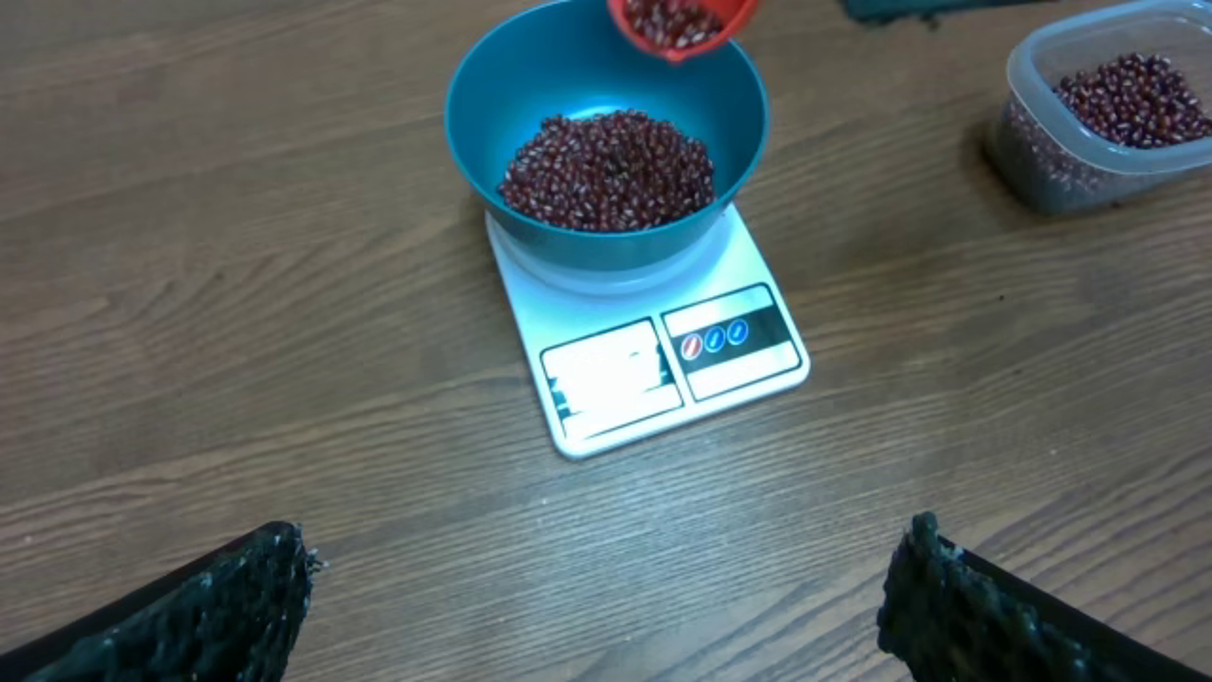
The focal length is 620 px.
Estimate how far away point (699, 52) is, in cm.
24.8
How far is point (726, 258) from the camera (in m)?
0.37
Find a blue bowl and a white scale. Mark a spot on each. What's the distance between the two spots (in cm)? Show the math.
Blue bowl: pixel (553, 65), depth ≈ 37.4 cm
White scale: pixel (663, 341), depth ≈ 35.2 cm
Offset in the image plane ≈ 18.0 cm
Depth offset = 37.4 - 35.2 = 2.2 cm
Total distance = √(offset in the image plane² + depth offset²) = √(18.0² + 2.2²) = 18.1 cm
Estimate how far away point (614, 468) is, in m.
0.34
